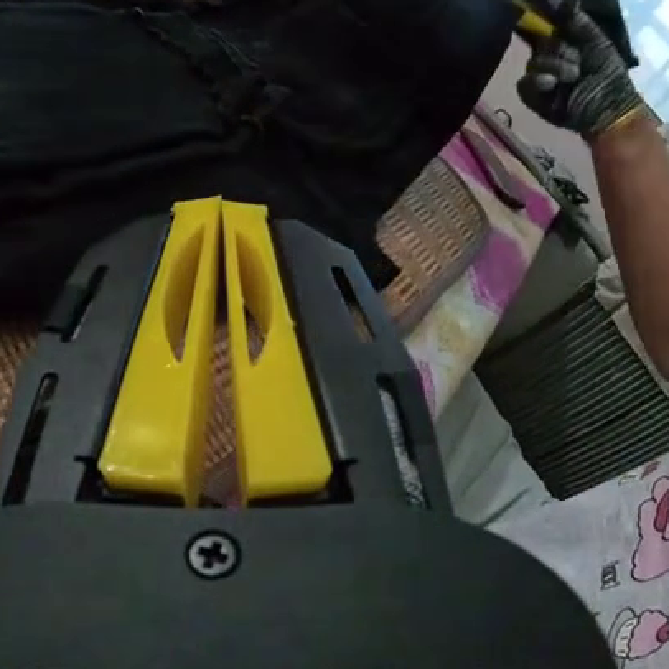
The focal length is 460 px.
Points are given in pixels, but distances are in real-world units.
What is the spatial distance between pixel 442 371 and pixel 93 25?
0.391m

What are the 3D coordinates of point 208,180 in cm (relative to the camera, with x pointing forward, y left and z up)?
(26.1, 7.5, 9.1)

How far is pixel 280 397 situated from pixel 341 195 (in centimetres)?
30.4

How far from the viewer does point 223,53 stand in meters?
0.332

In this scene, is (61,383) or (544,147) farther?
(544,147)

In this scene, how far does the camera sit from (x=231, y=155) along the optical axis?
11.22 inches

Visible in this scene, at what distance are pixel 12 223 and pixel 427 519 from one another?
193 millimetres

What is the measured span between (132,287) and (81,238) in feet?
0.423

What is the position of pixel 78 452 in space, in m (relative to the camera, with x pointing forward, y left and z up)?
(0.064, 0.037, -0.020)

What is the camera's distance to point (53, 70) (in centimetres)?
21.6

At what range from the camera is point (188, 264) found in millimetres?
101

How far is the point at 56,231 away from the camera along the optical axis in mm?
179

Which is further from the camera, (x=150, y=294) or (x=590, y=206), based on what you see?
(x=590, y=206)

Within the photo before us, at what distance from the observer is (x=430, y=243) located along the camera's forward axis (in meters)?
0.477

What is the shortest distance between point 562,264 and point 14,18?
1.300 meters

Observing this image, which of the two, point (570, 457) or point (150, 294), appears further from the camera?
point (570, 457)

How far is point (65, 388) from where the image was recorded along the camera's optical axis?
70mm

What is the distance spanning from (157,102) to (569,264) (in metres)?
1.200

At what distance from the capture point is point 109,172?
8.19 inches

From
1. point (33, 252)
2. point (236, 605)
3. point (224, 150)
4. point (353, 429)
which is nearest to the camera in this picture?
point (236, 605)

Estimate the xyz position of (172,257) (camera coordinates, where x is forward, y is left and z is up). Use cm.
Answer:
(9.6, 3.5, 1.6)

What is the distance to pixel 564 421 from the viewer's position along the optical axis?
1.267 meters

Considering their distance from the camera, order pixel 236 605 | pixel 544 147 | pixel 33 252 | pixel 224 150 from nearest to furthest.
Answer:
pixel 236 605
pixel 33 252
pixel 224 150
pixel 544 147
